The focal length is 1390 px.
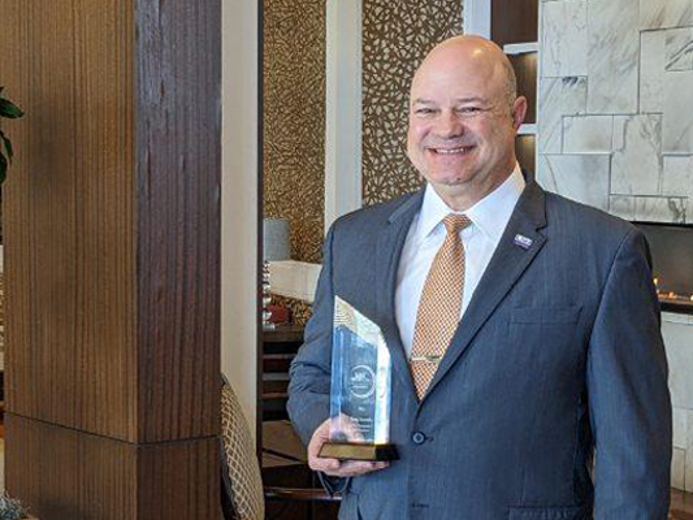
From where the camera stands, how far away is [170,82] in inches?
115

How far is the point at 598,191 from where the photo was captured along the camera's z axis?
6.76 meters

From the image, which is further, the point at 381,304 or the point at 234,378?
the point at 234,378

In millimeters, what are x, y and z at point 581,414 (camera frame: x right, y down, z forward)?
(388, 254, 2289)

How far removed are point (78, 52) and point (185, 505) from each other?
1019 mm

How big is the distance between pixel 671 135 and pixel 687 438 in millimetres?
1377

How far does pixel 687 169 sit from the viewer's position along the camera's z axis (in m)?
6.24

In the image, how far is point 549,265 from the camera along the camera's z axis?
88.7 inches

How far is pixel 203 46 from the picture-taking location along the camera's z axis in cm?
296

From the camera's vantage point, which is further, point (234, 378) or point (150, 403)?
point (234, 378)

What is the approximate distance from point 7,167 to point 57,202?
190 mm

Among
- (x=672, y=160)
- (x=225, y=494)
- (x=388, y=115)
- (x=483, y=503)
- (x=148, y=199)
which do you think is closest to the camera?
(x=483, y=503)

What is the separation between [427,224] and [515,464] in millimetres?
433

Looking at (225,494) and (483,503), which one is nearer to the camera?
(483,503)

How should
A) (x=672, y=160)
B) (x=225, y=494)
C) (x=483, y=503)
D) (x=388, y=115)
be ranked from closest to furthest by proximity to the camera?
1. (x=483, y=503)
2. (x=225, y=494)
3. (x=672, y=160)
4. (x=388, y=115)

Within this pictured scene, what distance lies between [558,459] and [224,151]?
1906mm

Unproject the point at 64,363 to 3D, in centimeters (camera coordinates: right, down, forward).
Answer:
(-65, 24, 318)

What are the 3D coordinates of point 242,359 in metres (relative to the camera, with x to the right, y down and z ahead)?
(-0.30, 0.29, 4.02)

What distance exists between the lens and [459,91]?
7.33 feet

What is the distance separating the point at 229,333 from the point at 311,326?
58.5 inches

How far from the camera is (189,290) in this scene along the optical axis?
2.98 meters

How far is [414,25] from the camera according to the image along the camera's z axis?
26.5 ft

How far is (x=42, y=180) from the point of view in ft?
10.6
